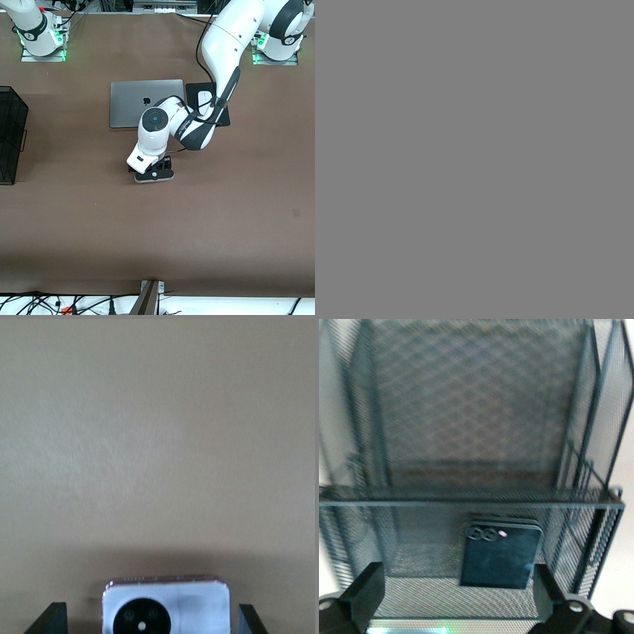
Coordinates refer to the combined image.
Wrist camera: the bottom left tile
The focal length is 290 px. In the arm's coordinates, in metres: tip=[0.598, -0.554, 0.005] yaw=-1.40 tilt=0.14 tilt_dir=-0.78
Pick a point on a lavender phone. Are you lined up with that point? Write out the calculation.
Lavender phone: at (168, 627)
Going straight down, the gripper lands at: (153, 610)
Offset right in the picture ≈ 0.006 m
Offset up in the picture ≈ 0.000 m
Picture right, in the arm's axes = (cos(yaw), sin(yaw)) = (cos(-1.40), sin(-1.40)) = (0.170, -0.985)
Picture up, in the arm's axes = (-sin(yaw), cos(yaw)) = (0.985, 0.170)
Move = offset right · picture right + offset up · picture up = 0.006 · (0.170, -0.985) + 0.000 · (0.985, 0.170) = (0.001, -0.006) m
Goal = tip + move = (0.598, -0.554) + (0.001, -0.006) = (0.599, -0.560) m
Distance to move = √(0.001² + (-0.006)²) = 0.006 m
Lined up (within 0.02 m)? 0.006 < 0.02, so yes
